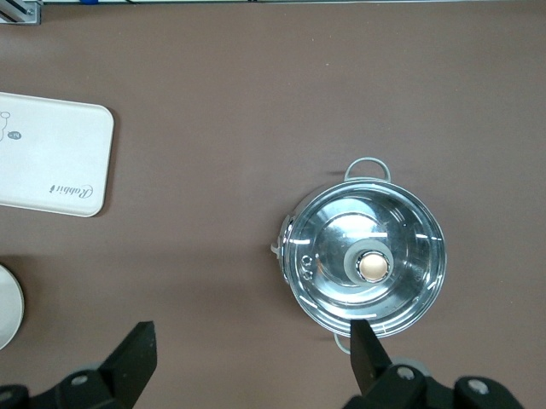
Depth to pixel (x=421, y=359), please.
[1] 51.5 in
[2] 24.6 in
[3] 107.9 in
2
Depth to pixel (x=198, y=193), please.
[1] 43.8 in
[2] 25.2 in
2
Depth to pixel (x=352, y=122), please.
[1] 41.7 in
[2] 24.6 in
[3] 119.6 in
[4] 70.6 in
2
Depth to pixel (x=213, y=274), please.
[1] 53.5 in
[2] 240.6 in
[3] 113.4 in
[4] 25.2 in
4
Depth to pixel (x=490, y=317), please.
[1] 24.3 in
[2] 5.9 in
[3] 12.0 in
1
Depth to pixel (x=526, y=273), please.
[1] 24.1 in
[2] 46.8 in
1
